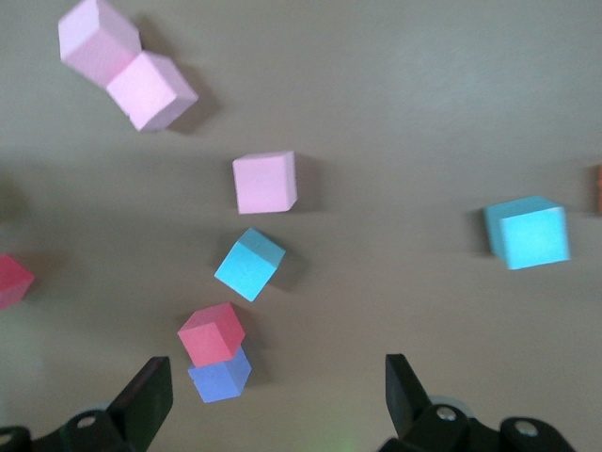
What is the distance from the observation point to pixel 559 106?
396 mm

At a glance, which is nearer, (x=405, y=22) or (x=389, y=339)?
(x=405, y=22)

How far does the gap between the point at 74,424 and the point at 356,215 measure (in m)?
0.393

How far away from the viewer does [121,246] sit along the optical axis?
1.728 ft

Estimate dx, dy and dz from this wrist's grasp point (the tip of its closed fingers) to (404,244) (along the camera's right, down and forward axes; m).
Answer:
(0.141, -0.038, 0.302)

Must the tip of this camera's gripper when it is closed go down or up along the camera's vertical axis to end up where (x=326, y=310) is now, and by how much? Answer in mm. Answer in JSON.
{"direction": "down", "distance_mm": 56}

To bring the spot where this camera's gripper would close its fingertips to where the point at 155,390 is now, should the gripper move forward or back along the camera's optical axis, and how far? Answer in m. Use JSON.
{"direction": "back", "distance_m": 0.031}

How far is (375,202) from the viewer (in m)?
0.457

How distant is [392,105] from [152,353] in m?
0.509

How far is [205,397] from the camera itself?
20.10 inches

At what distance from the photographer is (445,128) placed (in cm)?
42.0

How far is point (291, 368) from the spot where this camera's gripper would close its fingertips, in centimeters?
41.3

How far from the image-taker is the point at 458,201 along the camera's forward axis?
440 mm

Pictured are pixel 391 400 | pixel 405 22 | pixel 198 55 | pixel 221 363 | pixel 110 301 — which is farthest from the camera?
pixel 110 301

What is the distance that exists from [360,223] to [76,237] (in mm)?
414

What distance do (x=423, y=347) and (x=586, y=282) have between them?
0.215 meters

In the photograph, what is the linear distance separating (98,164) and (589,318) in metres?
0.675

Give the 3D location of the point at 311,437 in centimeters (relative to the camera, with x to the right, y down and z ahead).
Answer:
(1.4, 33.6, 57.8)

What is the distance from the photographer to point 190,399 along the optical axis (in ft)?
1.949

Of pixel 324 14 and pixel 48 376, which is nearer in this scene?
pixel 324 14

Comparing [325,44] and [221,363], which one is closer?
[325,44]

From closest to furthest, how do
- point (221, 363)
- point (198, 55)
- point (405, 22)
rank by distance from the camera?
point (405, 22)
point (198, 55)
point (221, 363)

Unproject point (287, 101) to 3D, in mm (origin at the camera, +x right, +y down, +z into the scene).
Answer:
(-19, -152, 439)

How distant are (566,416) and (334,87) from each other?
0.543m

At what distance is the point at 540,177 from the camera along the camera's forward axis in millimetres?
419

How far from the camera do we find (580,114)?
395mm

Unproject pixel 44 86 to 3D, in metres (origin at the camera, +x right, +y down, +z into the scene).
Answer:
(-0.341, -0.186, 0.475)
